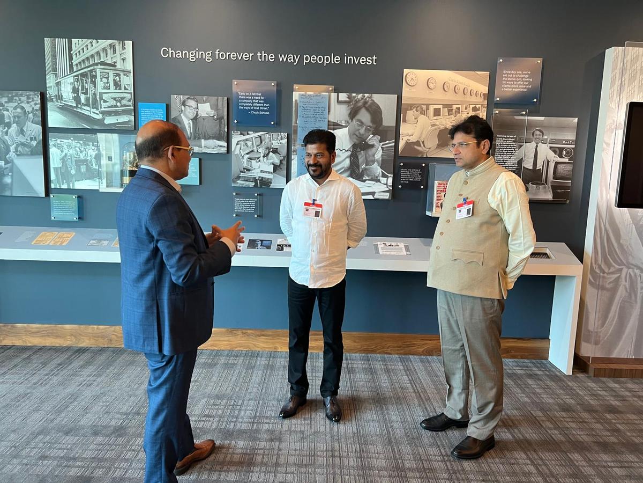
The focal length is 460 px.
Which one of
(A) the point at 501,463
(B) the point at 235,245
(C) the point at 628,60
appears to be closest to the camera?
(B) the point at 235,245

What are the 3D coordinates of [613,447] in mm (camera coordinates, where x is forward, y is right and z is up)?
(2580, 1626, -1143)

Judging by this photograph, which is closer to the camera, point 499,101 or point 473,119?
point 473,119

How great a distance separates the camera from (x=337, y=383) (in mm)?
2840

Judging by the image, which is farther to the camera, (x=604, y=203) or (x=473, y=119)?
(x=604, y=203)

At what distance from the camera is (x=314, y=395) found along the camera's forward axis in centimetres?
308

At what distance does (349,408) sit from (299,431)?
41 centimetres

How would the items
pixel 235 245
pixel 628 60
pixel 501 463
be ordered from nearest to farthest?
pixel 235 245
pixel 501 463
pixel 628 60

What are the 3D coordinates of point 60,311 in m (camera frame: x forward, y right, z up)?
(3.87, -2.17, -0.58)

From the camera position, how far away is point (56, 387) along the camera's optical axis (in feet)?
10.1

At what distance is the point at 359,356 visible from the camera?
3811mm

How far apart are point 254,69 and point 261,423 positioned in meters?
2.54

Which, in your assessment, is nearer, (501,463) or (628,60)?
(501,463)

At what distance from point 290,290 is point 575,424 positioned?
191 centimetres

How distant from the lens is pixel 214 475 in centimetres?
224

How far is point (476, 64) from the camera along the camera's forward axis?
11.7 ft

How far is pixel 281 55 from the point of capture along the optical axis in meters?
3.55

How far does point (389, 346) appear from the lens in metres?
3.86

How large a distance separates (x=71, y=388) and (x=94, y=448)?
0.81m

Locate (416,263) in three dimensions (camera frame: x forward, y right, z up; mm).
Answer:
(3408, 699, -159)

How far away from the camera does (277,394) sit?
3088 millimetres

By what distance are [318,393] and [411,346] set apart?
108 cm

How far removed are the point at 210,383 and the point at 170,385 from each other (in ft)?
4.55
